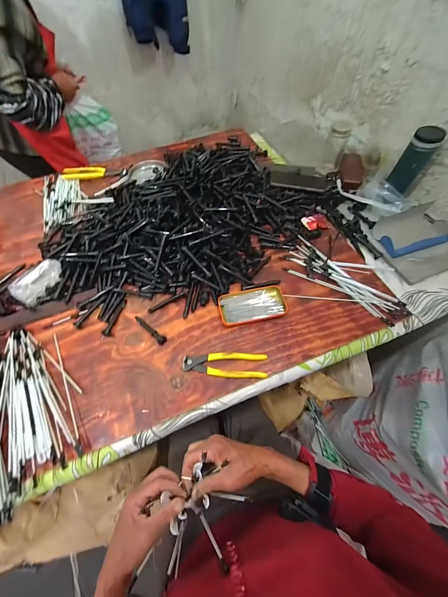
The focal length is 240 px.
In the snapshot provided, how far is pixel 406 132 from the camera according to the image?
2.113 ft

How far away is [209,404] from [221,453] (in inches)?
3.94

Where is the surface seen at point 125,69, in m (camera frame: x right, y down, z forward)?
(-0.512, -1.176, 1.255)

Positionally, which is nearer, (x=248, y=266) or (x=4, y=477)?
(x=4, y=477)

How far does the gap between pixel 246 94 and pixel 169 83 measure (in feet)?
1.490

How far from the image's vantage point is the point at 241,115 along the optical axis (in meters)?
1.373

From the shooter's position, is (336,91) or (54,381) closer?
(54,381)

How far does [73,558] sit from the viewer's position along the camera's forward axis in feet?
2.701

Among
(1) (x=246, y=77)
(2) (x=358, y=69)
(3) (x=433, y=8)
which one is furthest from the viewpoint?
(1) (x=246, y=77)

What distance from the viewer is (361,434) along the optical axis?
2.254ft

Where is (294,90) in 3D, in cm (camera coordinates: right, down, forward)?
(26.6, -79.1, 94.8)

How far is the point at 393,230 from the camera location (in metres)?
0.756

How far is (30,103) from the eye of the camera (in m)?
0.787

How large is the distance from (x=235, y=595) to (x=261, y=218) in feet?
2.230

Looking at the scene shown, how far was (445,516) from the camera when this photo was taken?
595 mm

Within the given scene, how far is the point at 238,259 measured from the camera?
60.4 cm

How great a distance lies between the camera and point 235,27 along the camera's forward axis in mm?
1156

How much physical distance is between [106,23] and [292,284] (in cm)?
146.9

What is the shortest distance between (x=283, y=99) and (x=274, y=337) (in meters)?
1.026

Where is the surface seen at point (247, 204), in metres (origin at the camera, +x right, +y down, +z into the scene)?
(0.060, -0.250, 0.656)

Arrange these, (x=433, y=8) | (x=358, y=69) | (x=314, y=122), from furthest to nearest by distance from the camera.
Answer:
(x=314, y=122) → (x=358, y=69) → (x=433, y=8)

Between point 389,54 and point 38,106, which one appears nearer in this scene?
point 389,54

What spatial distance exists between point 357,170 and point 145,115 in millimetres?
1311
